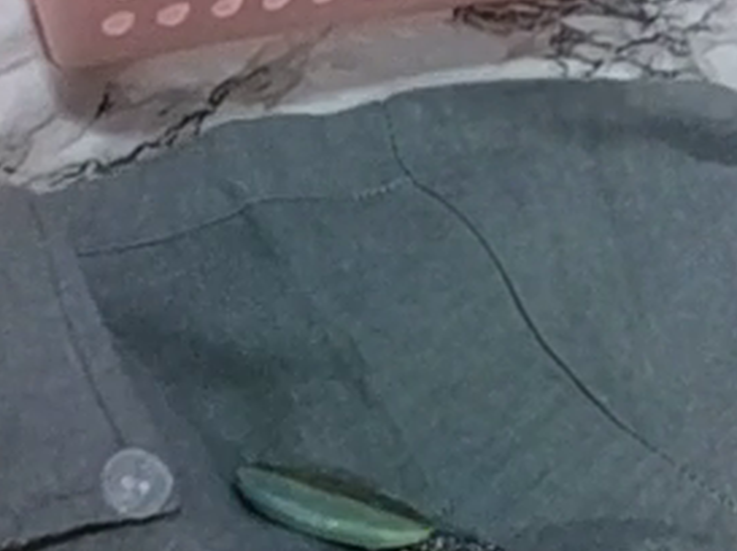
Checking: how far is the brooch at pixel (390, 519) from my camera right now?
Roughly 7.5 in.

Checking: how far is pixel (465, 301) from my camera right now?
Roughly 9.3 in.

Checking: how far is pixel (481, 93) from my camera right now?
Roughly 10.5 in.

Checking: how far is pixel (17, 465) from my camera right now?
Roughly 5.7 in.

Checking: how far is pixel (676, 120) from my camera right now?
Roughly 10.5 in.

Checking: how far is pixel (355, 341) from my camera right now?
Roughly 8.9 in.

